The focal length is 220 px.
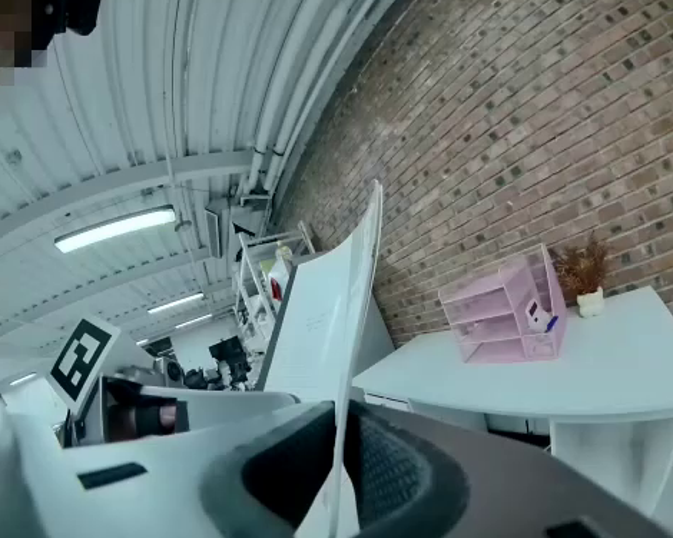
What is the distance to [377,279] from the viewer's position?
4.898ft

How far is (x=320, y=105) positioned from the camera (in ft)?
4.836

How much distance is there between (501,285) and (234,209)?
8.043 feet

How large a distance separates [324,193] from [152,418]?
71.16 inches

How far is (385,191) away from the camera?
4.107 ft

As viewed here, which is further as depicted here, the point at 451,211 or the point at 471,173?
the point at 451,211

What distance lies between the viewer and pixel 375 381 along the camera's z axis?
889 millimetres

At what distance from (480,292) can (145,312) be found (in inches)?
200.94

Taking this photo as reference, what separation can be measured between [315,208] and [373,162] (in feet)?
2.510

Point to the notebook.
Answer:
[338, 314]

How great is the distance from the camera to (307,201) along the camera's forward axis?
78.68 inches

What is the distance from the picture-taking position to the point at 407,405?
2.309ft

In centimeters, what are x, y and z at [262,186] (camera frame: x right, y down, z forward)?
(-75.1, -85.5, 212.6)

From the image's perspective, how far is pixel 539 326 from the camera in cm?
47.2

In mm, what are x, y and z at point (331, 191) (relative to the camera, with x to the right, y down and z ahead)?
(-40, -613, 1669)

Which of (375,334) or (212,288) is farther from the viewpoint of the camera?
(212,288)

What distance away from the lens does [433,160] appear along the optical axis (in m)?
0.966

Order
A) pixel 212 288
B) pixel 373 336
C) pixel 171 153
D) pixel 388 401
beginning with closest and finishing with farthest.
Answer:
pixel 388 401 → pixel 373 336 → pixel 171 153 → pixel 212 288
